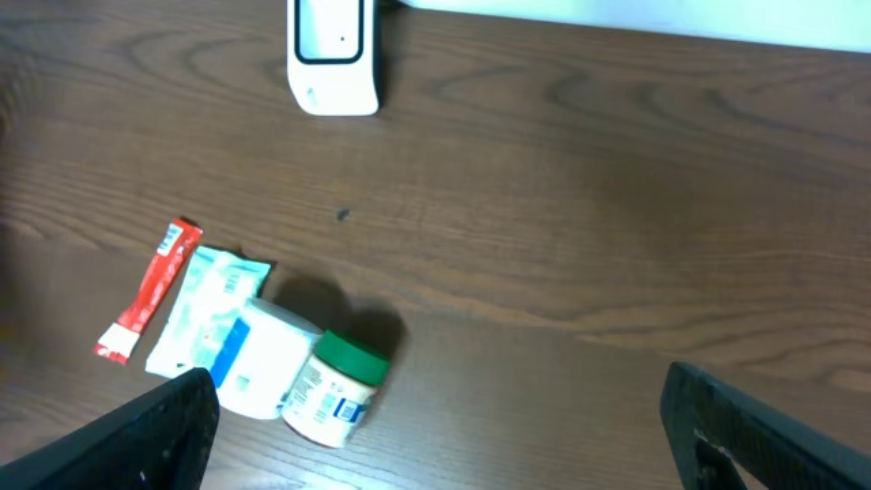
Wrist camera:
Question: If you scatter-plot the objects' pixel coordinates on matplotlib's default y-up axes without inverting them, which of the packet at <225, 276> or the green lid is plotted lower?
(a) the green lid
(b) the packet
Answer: b

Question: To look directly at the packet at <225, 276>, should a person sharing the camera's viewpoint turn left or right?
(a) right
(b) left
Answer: b

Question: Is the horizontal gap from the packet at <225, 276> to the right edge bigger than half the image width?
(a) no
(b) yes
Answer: b

